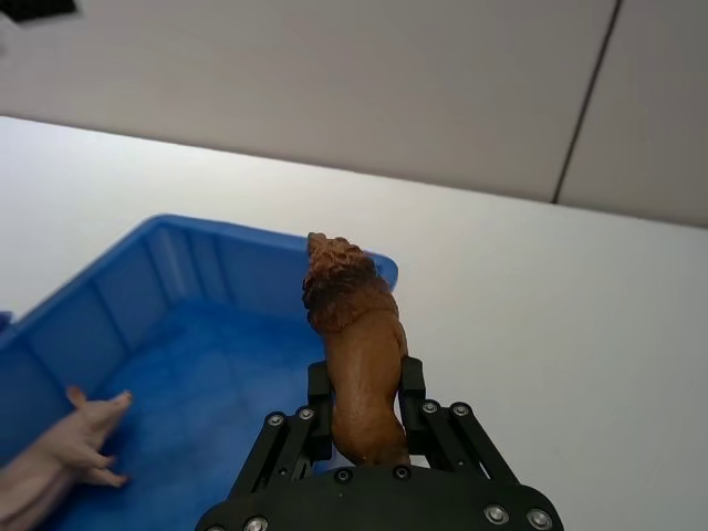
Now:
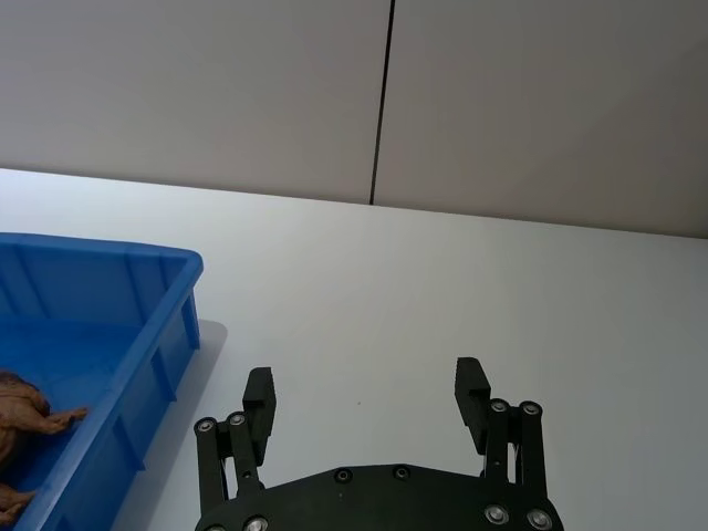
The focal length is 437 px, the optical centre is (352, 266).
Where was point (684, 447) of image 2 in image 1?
out of view
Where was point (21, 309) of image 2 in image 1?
[210, 294]
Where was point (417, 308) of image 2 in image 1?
[629, 340]
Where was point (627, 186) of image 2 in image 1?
out of view
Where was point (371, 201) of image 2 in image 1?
[555, 199]
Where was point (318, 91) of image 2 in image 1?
[512, 72]
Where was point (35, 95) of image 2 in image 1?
[221, 79]
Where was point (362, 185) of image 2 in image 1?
[548, 180]
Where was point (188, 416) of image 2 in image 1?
hidden
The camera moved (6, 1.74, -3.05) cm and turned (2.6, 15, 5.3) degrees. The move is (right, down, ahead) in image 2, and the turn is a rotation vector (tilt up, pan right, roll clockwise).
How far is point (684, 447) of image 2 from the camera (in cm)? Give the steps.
Same point in image 1: out of view, so can't triangulate
Depth ≈ 28.2 cm
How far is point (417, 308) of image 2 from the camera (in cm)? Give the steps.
Same point in image 1: (629, 340)
Lens distortion: small
Corrected for the turn = (629, 340) rotated by (-2.6, -15, -5.3) degrees = (496, 333)
Shift in x = 496 - 417 = 79 px
Pixels from centre = 496 - 352 = 144 px
Depth = (focal length × move right - pixels from centre × move ahead) / shift = (437 × 6 - 144 × (-3.05)) / 79 = (2622 - (-439.2)) / 79 = 3061.2 / 79 = 38.7 cm
